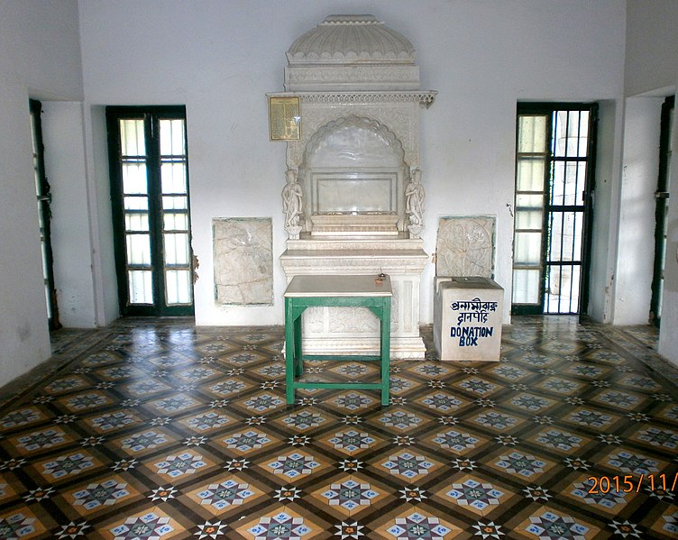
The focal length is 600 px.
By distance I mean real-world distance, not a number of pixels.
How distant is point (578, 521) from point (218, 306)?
492cm

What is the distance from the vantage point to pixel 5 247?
5.34m

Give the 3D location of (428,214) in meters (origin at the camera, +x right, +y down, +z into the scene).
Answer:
(1.05, -0.66, 7.05)

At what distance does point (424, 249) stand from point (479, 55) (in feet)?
7.50

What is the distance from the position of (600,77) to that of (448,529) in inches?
222

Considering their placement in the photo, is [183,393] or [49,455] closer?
[49,455]

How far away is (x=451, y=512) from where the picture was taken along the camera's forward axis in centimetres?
336

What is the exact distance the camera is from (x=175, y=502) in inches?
137

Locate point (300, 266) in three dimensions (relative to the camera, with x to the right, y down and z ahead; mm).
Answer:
(-386, -36, 6035)

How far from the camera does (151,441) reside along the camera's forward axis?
4238mm

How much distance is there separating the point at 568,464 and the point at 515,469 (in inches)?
14.2

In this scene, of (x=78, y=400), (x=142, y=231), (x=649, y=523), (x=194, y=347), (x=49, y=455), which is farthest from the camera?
(x=142, y=231)

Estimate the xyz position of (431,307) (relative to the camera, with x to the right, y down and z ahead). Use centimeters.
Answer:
(110, 45, 716)

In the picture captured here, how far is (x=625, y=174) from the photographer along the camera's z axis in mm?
6875

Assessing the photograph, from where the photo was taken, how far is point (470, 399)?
4.93 meters

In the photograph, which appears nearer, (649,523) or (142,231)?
(649,523)

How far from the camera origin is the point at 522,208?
7453 millimetres

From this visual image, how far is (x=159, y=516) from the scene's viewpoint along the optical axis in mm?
3350

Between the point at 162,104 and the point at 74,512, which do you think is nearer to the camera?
the point at 74,512

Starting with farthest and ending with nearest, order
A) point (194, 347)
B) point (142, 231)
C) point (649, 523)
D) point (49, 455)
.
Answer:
point (142, 231), point (194, 347), point (49, 455), point (649, 523)

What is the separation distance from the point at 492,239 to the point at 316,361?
8.80ft

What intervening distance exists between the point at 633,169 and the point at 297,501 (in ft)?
18.2

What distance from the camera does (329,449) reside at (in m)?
4.08
